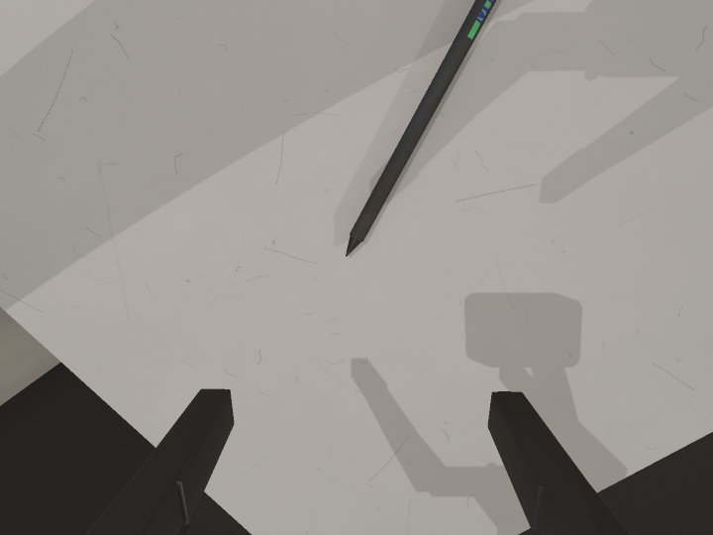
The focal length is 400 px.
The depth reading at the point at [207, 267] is 8 inches.
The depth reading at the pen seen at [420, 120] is 7 inches.
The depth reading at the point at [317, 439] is 9 inches.
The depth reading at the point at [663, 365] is 8 inches.
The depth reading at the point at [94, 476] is 19 inches.
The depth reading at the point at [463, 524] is 9 inches.
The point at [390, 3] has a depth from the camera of 6 inches.
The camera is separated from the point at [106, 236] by 7 inches.
